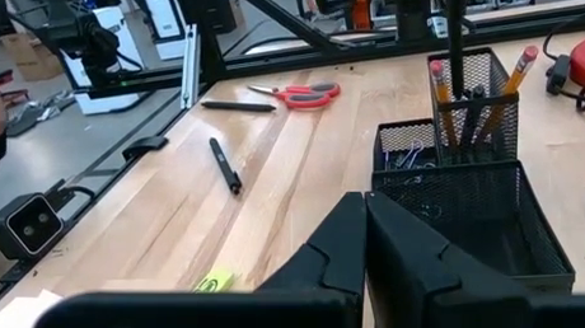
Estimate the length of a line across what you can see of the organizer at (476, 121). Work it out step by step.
Actual span ≈ 5.5 cm
Edge pixels: (434, 110), (518, 102)
Apparent span = sqrt((518 - 434)^2 + (110 - 102)^2) = 84 px
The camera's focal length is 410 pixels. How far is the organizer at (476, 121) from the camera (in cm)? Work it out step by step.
Depth = focal length * actual span / apparent span = 410 * 5.5 / 84 = 26.8 cm
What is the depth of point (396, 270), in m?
0.072
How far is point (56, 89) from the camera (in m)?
3.727
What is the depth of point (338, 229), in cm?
8.0
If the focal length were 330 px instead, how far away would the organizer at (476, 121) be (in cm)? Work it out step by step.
Depth = focal length * actual span / apparent span = 330 * 5.5 / 84 = 21.6 cm
